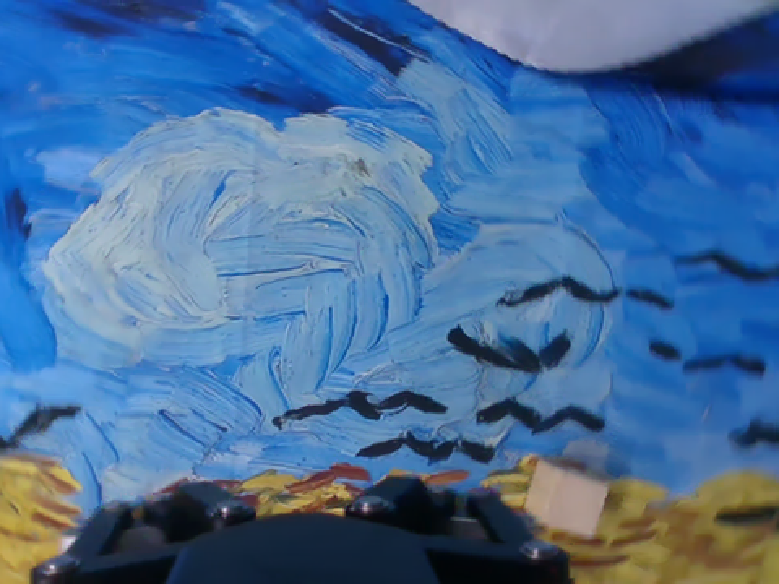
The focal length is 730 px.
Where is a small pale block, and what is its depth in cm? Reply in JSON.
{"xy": [565, 489], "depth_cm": 40.4}
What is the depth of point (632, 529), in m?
0.43
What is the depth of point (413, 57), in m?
0.43
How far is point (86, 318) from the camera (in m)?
0.42
